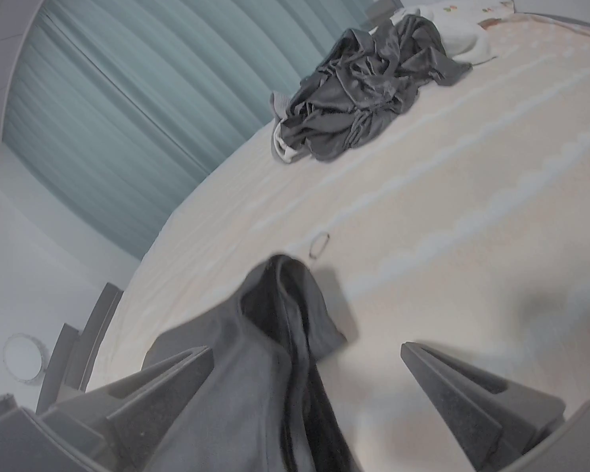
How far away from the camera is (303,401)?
0.098 metres

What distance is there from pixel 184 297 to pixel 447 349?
35.2 cm

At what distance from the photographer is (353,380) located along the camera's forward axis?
3.79 inches

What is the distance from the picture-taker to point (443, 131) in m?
0.168

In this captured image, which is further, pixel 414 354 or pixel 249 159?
pixel 249 159

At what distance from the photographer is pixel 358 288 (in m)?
0.132

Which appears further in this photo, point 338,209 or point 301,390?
point 338,209

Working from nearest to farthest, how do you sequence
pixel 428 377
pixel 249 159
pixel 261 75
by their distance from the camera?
pixel 428 377, pixel 249 159, pixel 261 75

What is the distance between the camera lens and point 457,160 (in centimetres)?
13.8

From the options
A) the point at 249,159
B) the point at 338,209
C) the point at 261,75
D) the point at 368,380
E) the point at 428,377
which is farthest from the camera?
the point at 261,75

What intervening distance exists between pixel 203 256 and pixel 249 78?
1.352 meters

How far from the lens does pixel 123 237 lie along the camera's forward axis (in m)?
1.979

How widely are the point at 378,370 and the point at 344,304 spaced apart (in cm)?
4.9

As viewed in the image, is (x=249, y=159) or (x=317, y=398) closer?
(x=317, y=398)

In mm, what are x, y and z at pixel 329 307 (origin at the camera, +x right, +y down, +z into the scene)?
(24, 50, 137)

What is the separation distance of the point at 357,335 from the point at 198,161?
1.767 metres

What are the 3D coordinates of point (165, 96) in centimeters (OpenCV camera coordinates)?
(-92.4, -100.1, 116.8)

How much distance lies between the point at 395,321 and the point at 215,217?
0.451 m

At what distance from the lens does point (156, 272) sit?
593mm

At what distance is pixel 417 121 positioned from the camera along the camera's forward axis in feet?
0.676

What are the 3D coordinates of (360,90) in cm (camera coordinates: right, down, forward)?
(9.1, -20.9, 25.1)

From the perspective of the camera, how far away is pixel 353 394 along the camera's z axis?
9.1 centimetres

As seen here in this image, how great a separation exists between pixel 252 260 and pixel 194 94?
153.9cm
